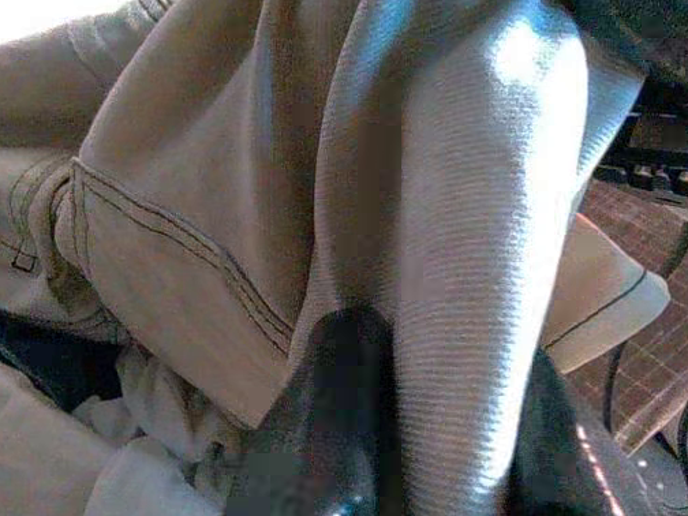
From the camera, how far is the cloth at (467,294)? About 64 mm
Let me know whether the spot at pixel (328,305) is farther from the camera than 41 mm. Yes
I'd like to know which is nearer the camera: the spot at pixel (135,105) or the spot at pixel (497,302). The spot at pixel (497,302)
